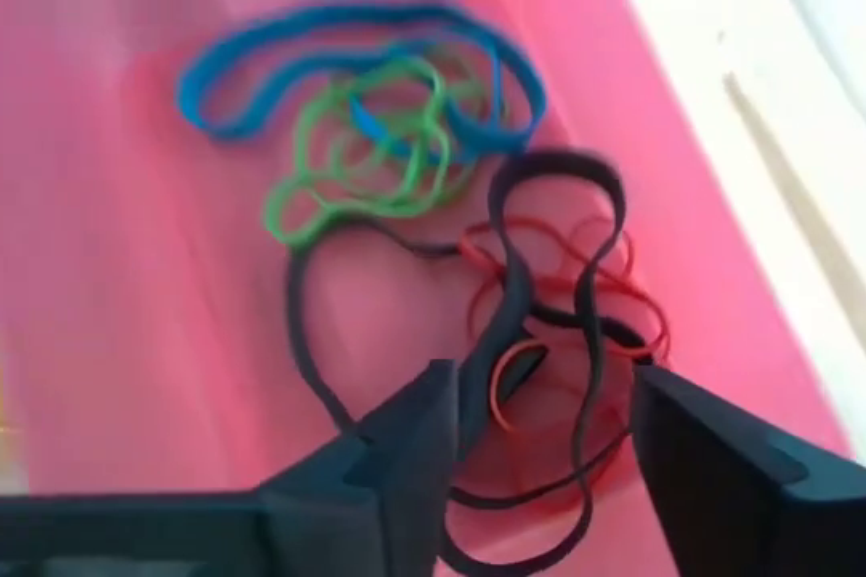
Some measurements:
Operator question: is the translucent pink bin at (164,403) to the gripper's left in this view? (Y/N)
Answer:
Y
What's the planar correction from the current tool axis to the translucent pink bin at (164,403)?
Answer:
Move the gripper 133 millimeters left and 48 millimeters down.
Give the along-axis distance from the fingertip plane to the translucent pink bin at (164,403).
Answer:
It's 64 millimeters.
